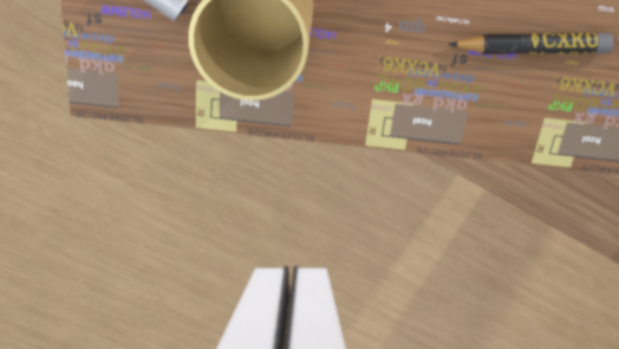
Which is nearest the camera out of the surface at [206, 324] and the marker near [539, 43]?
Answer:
Should be the marker near [539, 43].
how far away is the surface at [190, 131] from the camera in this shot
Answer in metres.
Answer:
The depth is 1.243 metres.
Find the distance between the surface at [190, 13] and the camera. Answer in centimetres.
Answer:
Roughly 52.5 centimetres.
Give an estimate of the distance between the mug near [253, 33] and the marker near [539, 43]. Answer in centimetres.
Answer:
Straight line: 23.1 centimetres.
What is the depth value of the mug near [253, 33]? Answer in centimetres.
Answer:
Around 52.6 centimetres.
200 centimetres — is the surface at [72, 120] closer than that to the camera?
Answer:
yes
